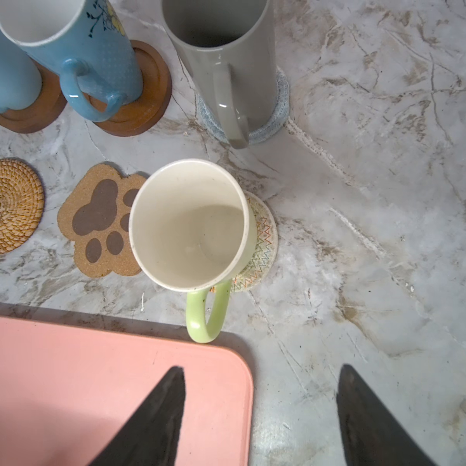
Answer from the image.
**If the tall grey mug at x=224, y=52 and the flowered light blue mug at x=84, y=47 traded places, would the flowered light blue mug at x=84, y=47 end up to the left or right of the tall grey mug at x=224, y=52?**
Right

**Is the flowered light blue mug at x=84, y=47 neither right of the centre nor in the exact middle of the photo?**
Yes

